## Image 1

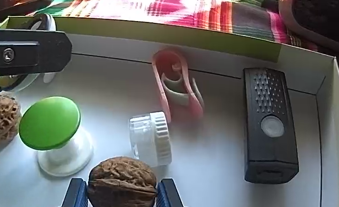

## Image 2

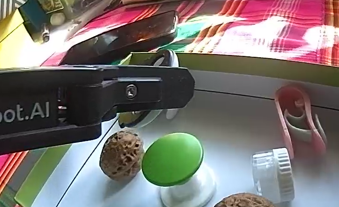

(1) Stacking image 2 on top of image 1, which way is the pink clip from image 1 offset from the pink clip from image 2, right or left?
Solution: Left
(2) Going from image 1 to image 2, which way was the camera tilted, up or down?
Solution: Up
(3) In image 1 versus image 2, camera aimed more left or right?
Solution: Right
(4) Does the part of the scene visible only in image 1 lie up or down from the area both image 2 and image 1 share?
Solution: Down
